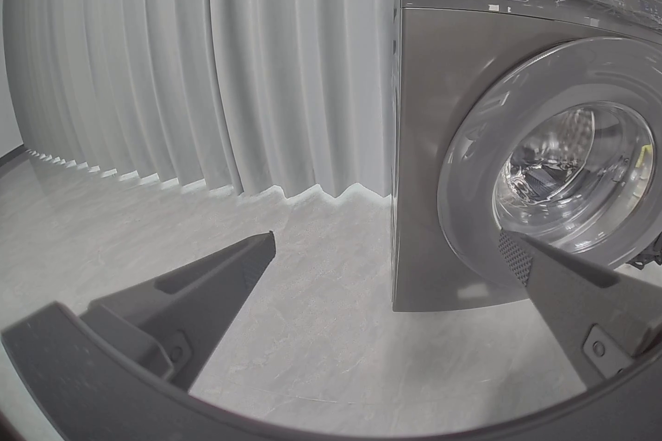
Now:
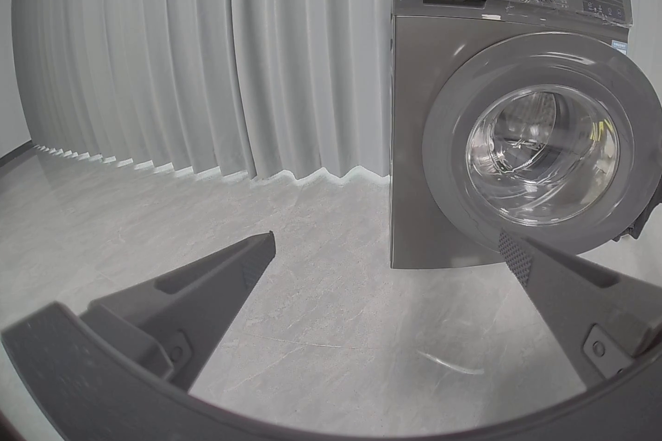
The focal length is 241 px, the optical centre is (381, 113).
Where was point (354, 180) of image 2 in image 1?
[351, 199]
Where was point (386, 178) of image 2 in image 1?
[388, 199]
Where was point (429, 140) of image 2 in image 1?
[448, 181]
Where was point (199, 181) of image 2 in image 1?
[184, 195]
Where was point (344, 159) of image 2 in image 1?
[340, 176]
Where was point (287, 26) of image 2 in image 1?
[273, 25]
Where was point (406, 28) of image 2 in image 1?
[418, 26]
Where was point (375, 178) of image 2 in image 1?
[375, 198]
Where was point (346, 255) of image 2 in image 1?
[341, 292]
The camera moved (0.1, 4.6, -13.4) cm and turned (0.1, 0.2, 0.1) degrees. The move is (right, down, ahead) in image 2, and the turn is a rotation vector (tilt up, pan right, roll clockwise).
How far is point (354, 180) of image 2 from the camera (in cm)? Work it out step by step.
Match in image 1: (351, 199)
Lens distortion: small
Corrected for the turn = (351, 199) rotated by (-0.1, -0.2, -0.1) degrees = (350, 200)
Parallax in y = 200 − 180 = 20 px
Pixels from centre = 200 − 113 = 87 px
Depth = (focal length × move down − pixels from centre × move ahead) / parallax = (241 × 4.6 − 87 × (-13.4)) / 20 = (1108.6 − (-1165.8)) / 20 = 2274.4 / 20 = 113.7 cm
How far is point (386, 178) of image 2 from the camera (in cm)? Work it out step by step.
Match in image 1: (388, 199)
Lens distortion: small
Corrected for the turn = (388, 199) rotated by (-0.1, -0.2, -0.1) degrees = (387, 199)
Parallax in y = 199 − 178 = 21 px
Pixels from centre = 199 − 113 = 86 px
Depth = (focal length × move down − pixels from centre × move ahead) / parallax = (241 × 4.6 − 86 × (-13.4)) / 21 = (1108.6 − (-1152.4)) / 21 = 2261 / 21 = 107.7 cm
